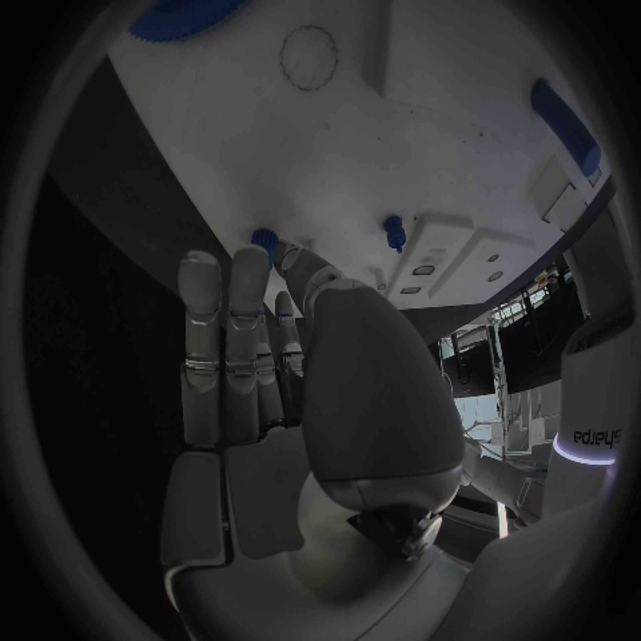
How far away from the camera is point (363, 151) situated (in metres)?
0.077

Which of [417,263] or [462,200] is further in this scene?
[417,263]

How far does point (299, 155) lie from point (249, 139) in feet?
0.090

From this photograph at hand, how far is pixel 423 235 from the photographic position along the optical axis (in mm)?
120

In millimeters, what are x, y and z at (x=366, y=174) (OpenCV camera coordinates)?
(29, -68, 89)

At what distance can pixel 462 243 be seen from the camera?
129 millimetres

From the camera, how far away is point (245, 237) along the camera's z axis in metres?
0.126

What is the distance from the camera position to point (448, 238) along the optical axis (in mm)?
121

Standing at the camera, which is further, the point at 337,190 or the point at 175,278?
the point at 175,278

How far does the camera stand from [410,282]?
0.595ft

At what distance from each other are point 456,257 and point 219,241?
0.223m

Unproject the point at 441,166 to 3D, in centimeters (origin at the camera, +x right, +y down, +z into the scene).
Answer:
(7.5, -7.4, 7.7)

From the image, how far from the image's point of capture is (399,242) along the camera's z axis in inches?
4.62

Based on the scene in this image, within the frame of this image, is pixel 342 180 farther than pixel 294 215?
No

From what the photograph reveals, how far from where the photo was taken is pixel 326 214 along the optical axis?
0.115 metres

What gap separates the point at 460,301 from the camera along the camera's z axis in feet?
0.780

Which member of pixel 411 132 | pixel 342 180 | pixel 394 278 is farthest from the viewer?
pixel 394 278

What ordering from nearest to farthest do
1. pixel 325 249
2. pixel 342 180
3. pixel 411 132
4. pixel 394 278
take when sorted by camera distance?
pixel 411 132 → pixel 342 180 → pixel 325 249 → pixel 394 278

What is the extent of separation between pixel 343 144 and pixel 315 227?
55mm

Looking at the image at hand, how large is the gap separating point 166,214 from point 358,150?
0.137 m

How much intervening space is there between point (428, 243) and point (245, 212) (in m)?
0.143

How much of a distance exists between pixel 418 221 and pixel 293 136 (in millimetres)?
102

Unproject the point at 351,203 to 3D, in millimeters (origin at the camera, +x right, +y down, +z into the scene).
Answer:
(24, -62, 108)
